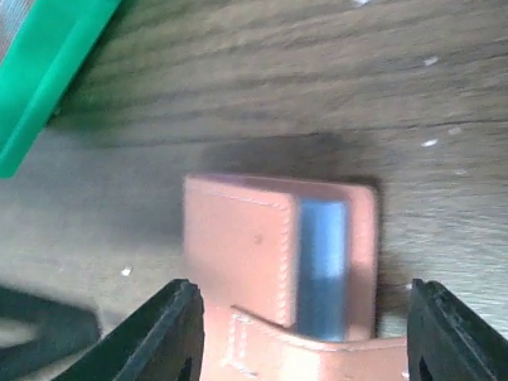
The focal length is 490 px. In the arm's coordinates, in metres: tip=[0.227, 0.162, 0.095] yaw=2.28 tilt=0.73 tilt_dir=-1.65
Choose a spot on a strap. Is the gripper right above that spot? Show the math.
Strap: at (313, 370)
Spot straight below the gripper: (436, 245)
Gap right in the picture ≈ -0.024 m
Gap up in the picture ≈ -0.033 m
Picture right, in the arm's axes = (cos(yaw), sin(yaw)) = (cos(2.28), sin(2.28)) = (-0.651, 0.759)
Picture up, in the arm's axes = (-sin(yaw), cos(yaw)) = (-0.759, -0.651)
Move = gap right · picture right + gap up · picture up = -0.024 · (-0.651, 0.759) + (-0.033) · (-0.759, -0.651) = (0.041, 0.003) m
Goal = tip + move = (0.227, 0.162) + (0.041, 0.003) = (0.268, 0.165) m
Distance to move = √(0.041² + 0.003²) = 0.041 m
Lined up (within 0.02 m)? 0.041 ≥ 0.02, so no
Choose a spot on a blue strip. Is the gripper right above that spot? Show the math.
Blue strip: at (320, 265)
Spot straight below the gripper: (436, 245)
Gap right in the picture ≈ -0.032 m
Gap up in the picture ≈ -0.007 m
Picture right, in the arm's axes = (cos(yaw), sin(yaw)) = (cos(2.28), sin(2.28)) = (-0.651, 0.759)
Picture up, in the arm's axes = (-sin(yaw), cos(yaw)) = (-0.759, -0.651)
Move = gap right · picture right + gap up · picture up = -0.032 · (-0.651, 0.759) + (-0.007) · (-0.759, -0.651) = (0.026, -0.020) m
Goal = tip + move = (0.227, 0.162) + (0.026, -0.020) = (0.253, 0.142) m
Distance to move = √(0.026² + (-0.020)²) = 0.033 m
Lined up (within 0.02 m)? 0.033 ≥ 0.02, so no
